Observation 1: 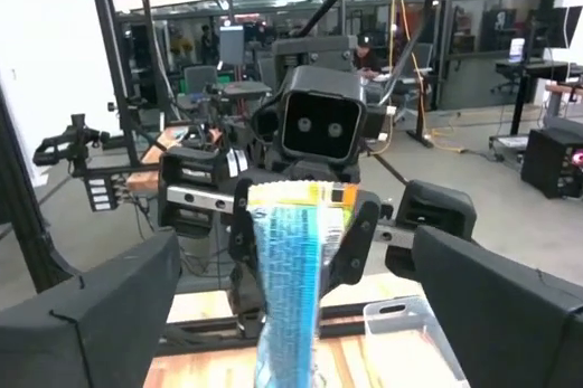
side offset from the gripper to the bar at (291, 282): Left 3 millimetres.
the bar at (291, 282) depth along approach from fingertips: 11 millimetres.
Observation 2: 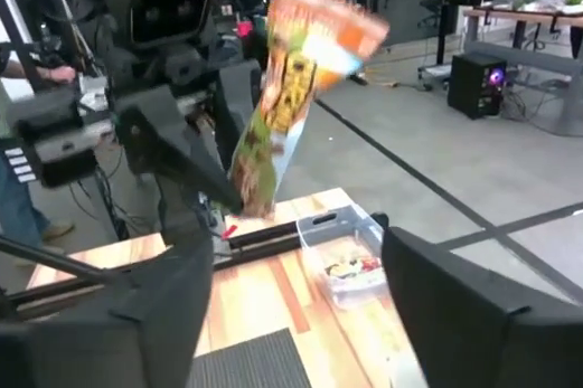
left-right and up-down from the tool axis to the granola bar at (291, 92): Left 3 millimetres, up 40 millimetres.
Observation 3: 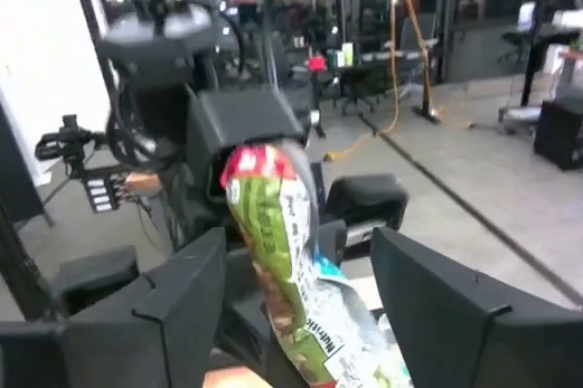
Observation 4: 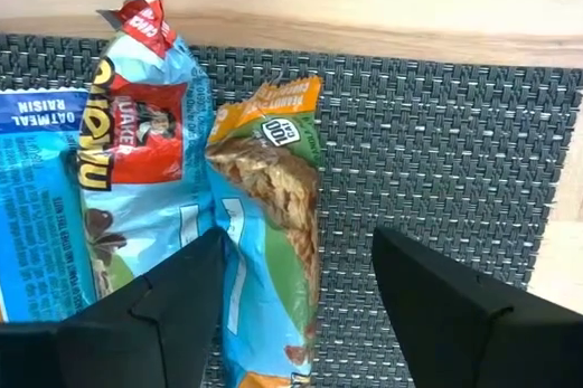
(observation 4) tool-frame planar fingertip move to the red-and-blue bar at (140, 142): Left 44 millimetres, up 33 millimetres.
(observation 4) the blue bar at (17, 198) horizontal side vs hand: Left.
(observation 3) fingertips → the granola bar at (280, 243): 14 millimetres.
